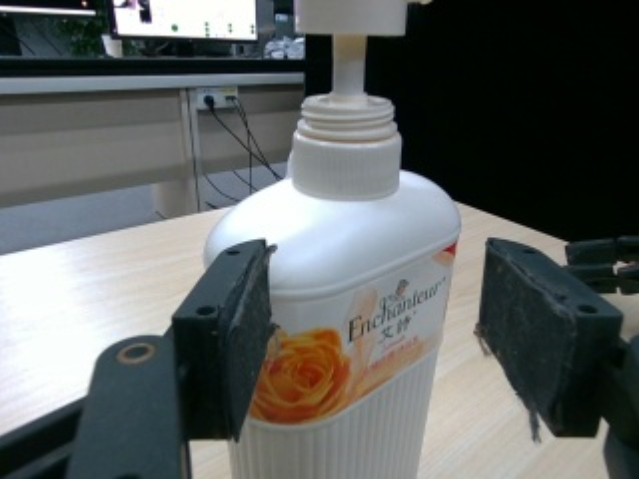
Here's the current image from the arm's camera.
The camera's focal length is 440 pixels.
Prompt: What distance separates the spot at (336, 104) from the camera?
Response: Looks like 0.13 m.

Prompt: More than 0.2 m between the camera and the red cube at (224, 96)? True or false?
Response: I don't see a red cube.

Prompt: Where in the image can you see an orange rose label?
Response: (350, 330)

